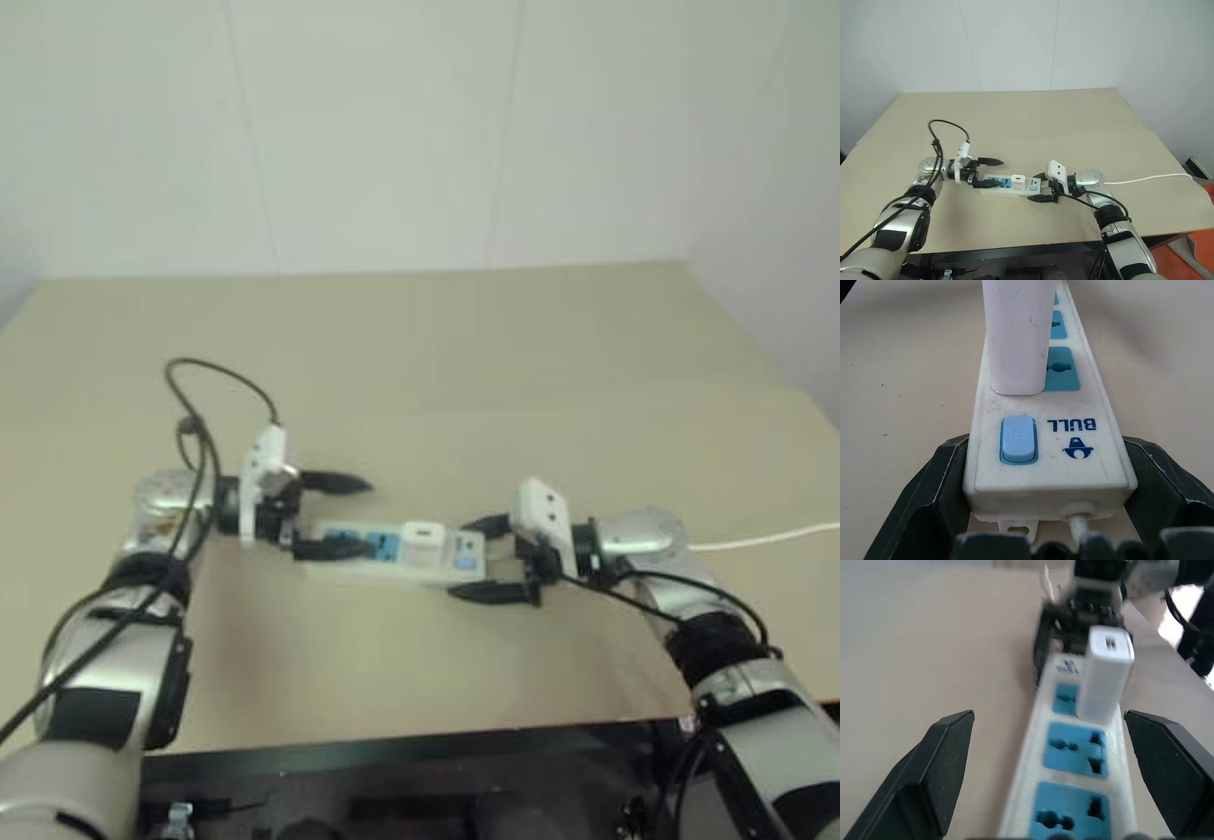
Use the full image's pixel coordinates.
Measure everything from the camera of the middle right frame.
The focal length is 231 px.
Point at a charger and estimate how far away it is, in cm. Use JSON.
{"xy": [1016, 332], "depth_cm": 7.5}
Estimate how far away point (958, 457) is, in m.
0.07
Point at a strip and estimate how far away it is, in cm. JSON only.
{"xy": [1085, 466], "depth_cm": 7.4}
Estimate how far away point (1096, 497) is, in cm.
7.4
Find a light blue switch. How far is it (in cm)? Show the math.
Pixel: (1018, 439)
Endpoints: (1001, 440), (1034, 437)
Apparent size = √((1034 - 1001)² + (440 - 437)²) = 33 px
True size ≈ 1.1 cm
Distance = focal length × true size / apparent size = 231 × 1.1 / 33 = 7.7 cm
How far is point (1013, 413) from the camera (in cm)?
8.9
